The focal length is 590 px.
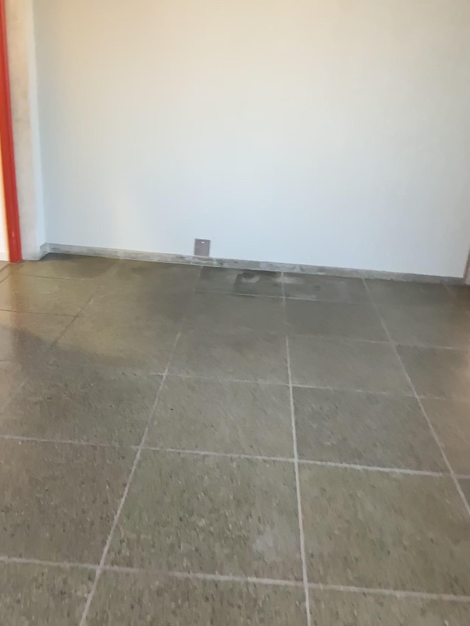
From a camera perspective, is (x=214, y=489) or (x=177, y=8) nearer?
(x=214, y=489)

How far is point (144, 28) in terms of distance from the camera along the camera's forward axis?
443cm

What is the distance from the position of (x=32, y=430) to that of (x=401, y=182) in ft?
11.3

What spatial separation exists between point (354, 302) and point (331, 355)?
951mm

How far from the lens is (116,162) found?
15.7ft

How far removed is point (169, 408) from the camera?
2.92 m

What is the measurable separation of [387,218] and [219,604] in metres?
3.66

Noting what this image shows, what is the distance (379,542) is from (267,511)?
0.43 meters

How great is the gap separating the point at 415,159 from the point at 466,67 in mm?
742

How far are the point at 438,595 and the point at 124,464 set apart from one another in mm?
1292

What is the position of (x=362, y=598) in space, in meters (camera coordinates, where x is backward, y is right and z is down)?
(-1.93, 0.42, 0.93)

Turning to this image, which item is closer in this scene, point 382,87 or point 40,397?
point 40,397

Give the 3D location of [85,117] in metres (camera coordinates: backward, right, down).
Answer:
(-4.69, -1.18, -1.54)

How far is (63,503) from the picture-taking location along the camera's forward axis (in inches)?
88.4

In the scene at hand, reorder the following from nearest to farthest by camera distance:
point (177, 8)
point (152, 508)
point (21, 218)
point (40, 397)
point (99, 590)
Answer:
point (99, 590) → point (152, 508) → point (40, 397) → point (177, 8) → point (21, 218)

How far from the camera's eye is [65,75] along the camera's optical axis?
4.58m

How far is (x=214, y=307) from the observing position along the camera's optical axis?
164 inches

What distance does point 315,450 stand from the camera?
2680 millimetres

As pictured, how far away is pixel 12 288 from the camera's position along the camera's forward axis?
428 centimetres

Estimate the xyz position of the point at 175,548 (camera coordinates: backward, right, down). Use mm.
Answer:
(-2081, -210, 825)

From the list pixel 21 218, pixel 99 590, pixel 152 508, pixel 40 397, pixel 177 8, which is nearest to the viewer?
pixel 99 590

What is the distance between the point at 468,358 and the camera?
3662 millimetres

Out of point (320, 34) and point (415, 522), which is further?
point (320, 34)
